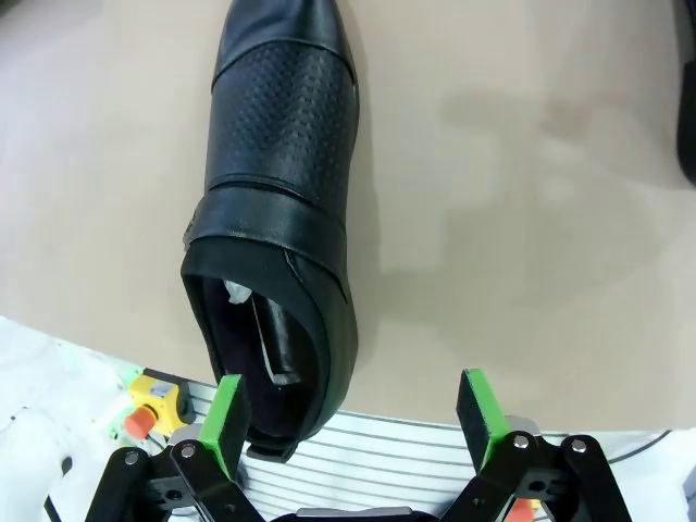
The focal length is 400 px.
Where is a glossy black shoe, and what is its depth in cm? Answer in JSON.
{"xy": [284, 174], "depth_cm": 16.4}
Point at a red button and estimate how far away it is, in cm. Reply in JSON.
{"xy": [139, 423], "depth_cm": 45.3}
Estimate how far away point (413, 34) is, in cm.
19.0
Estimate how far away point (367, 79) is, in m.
0.205
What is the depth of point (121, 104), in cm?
24.7
